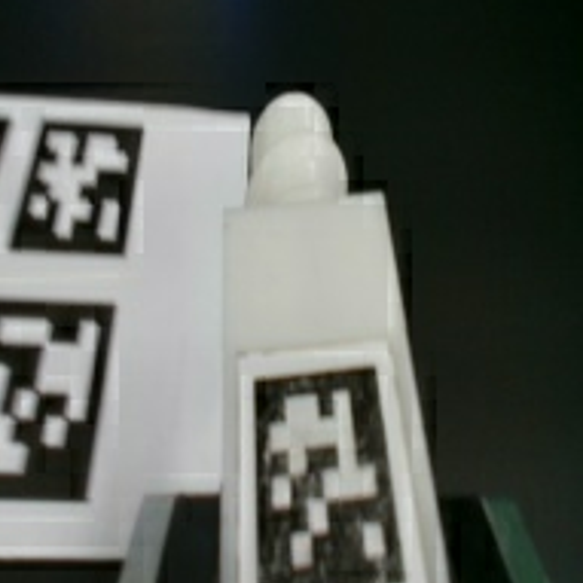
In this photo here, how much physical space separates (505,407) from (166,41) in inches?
7.91

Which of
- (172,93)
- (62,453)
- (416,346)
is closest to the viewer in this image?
(62,453)

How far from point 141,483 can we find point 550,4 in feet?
0.986

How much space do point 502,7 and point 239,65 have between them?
173 mm

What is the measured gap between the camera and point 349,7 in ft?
0.965

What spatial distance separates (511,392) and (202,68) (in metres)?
0.177

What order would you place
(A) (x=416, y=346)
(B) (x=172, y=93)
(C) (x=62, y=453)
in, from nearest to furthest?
(C) (x=62, y=453) < (A) (x=416, y=346) < (B) (x=172, y=93)

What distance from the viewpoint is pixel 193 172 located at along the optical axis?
0.751 feet

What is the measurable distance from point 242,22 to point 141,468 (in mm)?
165

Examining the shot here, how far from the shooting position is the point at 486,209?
235mm

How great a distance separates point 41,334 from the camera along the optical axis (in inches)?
7.46

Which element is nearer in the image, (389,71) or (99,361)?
(99,361)

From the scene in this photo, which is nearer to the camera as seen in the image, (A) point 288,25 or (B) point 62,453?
(B) point 62,453

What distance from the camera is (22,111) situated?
0.236m

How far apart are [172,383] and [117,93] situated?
108 millimetres

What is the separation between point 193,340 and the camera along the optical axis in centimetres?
19.3

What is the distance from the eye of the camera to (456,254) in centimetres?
22.2

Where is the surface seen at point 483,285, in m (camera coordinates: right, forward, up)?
(0.086, 0.216, 0.002)

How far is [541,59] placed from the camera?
28.8cm

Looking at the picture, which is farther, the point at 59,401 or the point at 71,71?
the point at 71,71

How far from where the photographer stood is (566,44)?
0.296 m

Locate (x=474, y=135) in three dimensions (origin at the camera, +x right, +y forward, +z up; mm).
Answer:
(98, 256, 47)

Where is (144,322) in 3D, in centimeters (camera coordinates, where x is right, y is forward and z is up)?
(-5.9, 19.5, -0.7)
